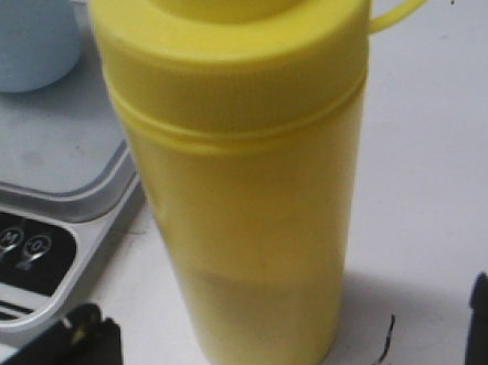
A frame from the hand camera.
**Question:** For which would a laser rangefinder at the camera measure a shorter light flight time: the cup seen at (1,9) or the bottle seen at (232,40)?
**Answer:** the bottle

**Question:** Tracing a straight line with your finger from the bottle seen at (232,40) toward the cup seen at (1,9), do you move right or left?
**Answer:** left

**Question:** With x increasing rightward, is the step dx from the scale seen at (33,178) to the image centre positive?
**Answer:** yes

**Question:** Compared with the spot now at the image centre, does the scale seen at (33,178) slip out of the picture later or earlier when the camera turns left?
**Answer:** later

